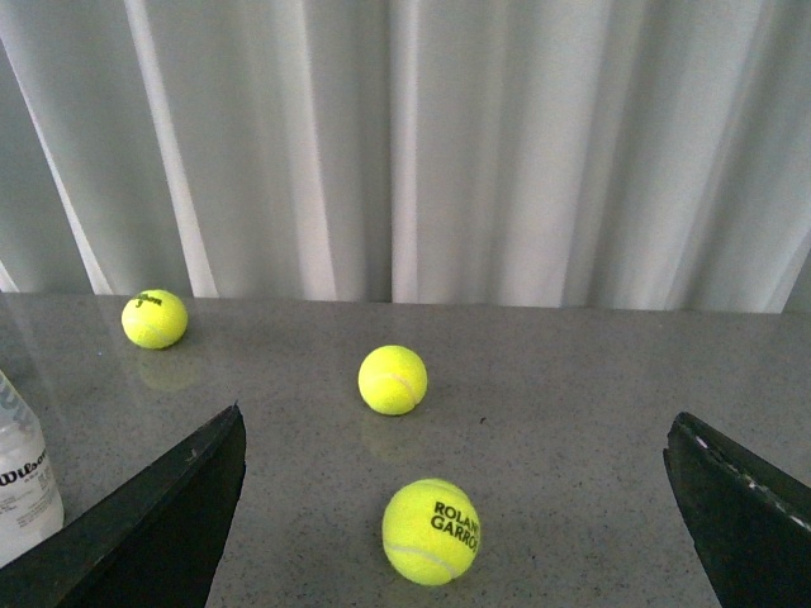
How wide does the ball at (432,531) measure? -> 2.6 inches.
